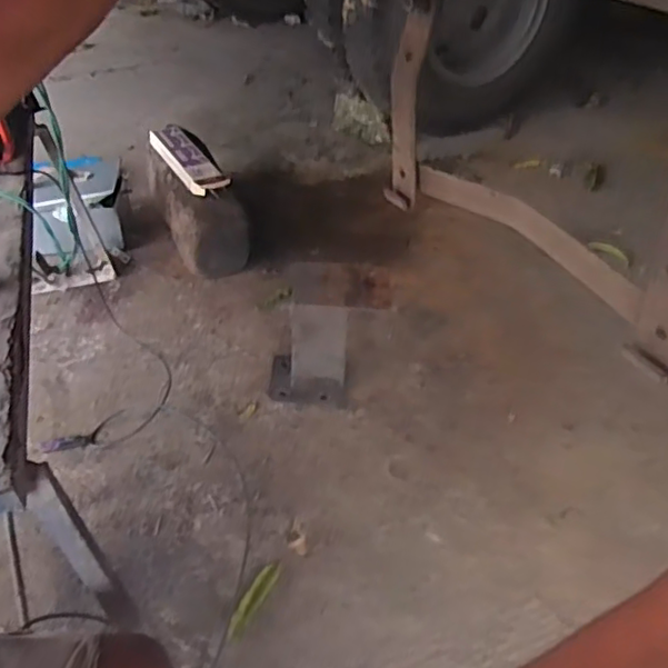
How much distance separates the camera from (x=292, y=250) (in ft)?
5.961

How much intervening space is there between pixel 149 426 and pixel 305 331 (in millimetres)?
335

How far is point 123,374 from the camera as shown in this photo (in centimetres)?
137.2

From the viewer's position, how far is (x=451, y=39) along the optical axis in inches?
85.67

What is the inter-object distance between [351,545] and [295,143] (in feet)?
4.634

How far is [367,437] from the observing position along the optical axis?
1.283m

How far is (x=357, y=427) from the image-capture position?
1298 millimetres

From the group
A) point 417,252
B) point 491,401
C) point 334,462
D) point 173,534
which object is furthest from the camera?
point 417,252

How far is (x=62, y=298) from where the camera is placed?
5.010 feet

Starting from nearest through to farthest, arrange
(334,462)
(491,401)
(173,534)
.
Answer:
(173,534)
(334,462)
(491,401)

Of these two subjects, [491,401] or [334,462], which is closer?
[334,462]

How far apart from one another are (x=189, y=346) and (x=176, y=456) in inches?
11.29

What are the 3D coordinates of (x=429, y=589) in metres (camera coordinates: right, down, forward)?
(0.132, 0.363, 1.063)

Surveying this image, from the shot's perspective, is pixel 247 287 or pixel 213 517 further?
pixel 247 287

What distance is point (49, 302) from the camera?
1.507 meters

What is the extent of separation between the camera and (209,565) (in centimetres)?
107.2

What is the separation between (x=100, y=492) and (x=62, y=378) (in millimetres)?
314

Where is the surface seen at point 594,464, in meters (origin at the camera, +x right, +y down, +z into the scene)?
(0.429, 0.210, 1.244)

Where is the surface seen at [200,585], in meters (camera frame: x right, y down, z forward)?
(-0.201, 0.367, 1.046)

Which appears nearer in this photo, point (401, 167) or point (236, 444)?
point (401, 167)

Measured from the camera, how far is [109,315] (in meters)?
1.486

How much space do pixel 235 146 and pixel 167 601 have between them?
1435 millimetres

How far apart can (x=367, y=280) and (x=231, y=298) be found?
0.430 meters
